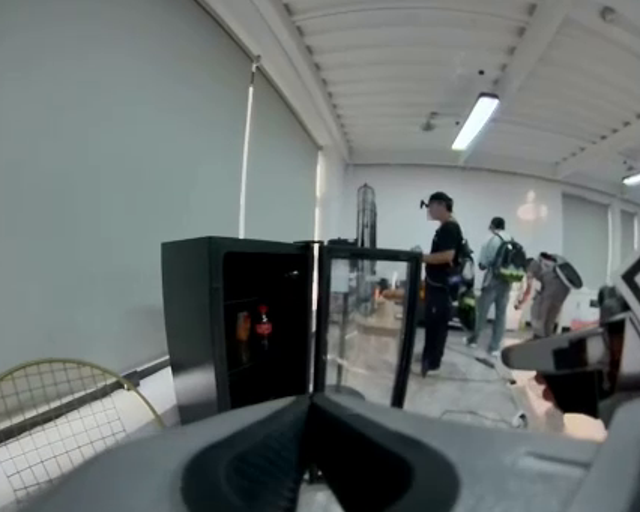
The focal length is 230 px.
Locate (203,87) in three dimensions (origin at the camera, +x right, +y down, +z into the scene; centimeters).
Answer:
(-66.0, -101.8, 110.5)

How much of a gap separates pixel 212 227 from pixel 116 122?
0.755m

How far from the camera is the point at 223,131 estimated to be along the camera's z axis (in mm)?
1315

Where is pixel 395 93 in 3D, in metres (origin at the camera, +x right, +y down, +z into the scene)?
(0.902, -1.924, 2.379)

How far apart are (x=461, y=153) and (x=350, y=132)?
195.1 cm

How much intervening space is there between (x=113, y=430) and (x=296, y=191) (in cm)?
248.7

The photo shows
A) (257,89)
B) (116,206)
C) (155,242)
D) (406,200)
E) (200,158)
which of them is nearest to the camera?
(116,206)

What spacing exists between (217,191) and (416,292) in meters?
1.233

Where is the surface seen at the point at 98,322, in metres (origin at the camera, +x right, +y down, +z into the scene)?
(-0.878, 0.238, 0.641)

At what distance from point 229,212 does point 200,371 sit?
1.113 m

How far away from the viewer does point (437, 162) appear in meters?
3.666

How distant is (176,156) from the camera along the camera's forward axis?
998 millimetres

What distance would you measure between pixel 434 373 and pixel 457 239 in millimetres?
1274

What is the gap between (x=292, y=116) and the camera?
231.7 cm

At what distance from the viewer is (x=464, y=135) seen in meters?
2.585

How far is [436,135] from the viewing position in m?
3.151

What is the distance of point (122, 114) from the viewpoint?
2.265 feet

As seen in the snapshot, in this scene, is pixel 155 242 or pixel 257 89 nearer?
pixel 155 242

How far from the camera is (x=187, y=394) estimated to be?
63.3 centimetres

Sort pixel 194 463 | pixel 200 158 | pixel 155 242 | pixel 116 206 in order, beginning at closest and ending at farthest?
pixel 194 463
pixel 116 206
pixel 155 242
pixel 200 158

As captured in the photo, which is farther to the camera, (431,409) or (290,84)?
(290,84)

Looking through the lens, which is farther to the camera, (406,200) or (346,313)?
(406,200)

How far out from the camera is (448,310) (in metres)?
1.969
